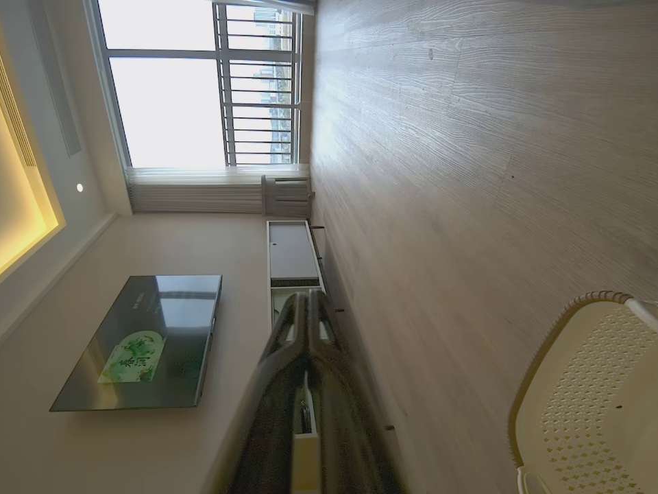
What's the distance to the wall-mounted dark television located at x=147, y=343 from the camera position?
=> 2035 millimetres
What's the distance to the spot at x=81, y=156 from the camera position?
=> 3482 millimetres
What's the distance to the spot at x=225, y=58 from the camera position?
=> 3594 millimetres
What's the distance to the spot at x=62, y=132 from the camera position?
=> 3184 millimetres
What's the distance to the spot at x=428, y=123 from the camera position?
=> 1039 millimetres
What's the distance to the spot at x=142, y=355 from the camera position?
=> 1949 millimetres
